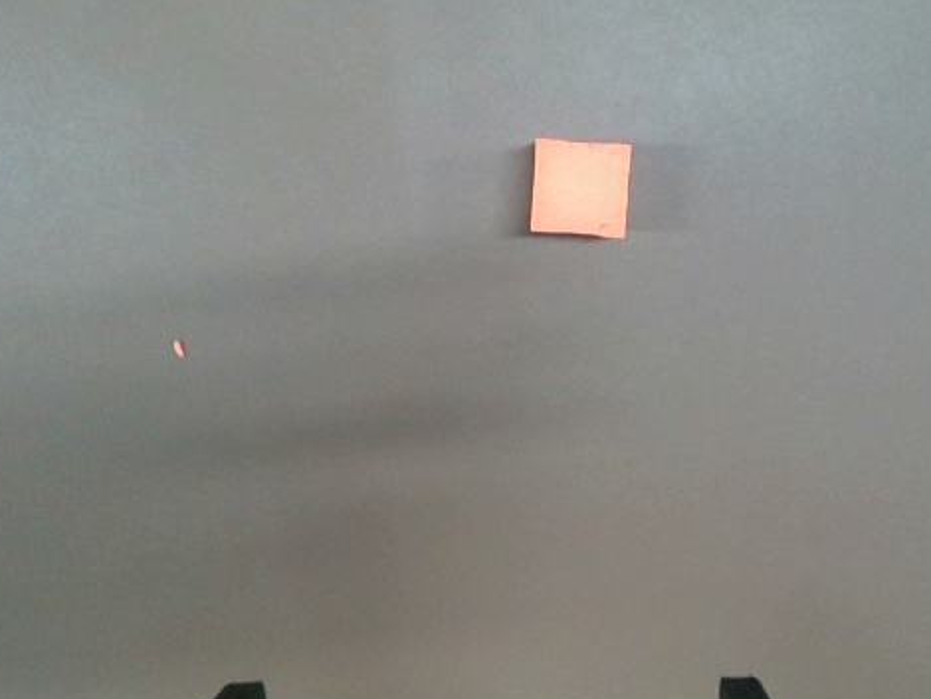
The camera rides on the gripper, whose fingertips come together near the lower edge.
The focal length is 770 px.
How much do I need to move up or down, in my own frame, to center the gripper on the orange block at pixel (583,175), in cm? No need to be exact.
Nudge it 18 centimetres up.

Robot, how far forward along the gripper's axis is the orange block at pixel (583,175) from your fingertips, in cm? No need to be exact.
Approx. 40 centimetres.

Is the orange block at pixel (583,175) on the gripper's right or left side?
Right, no doubt.

